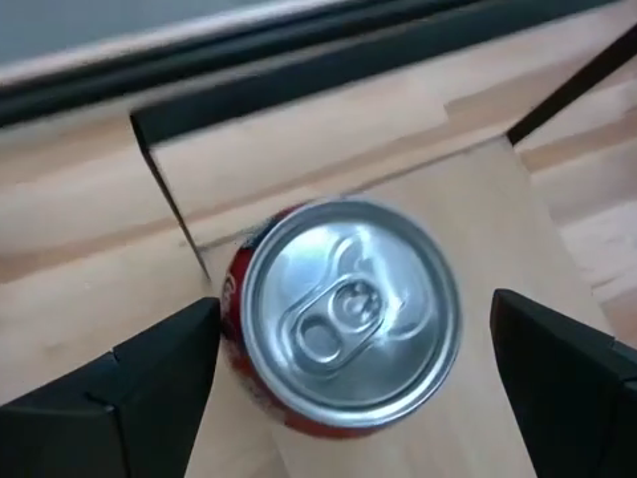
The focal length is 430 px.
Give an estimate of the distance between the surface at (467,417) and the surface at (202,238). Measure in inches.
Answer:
7.3 inches
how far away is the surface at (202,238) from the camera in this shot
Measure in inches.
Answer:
10.7 inches
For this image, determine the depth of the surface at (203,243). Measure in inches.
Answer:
10.6 inches
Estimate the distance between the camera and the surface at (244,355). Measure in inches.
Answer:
3.8 inches
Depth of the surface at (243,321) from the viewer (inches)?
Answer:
3.8 inches
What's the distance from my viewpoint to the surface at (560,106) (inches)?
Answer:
9.1 inches
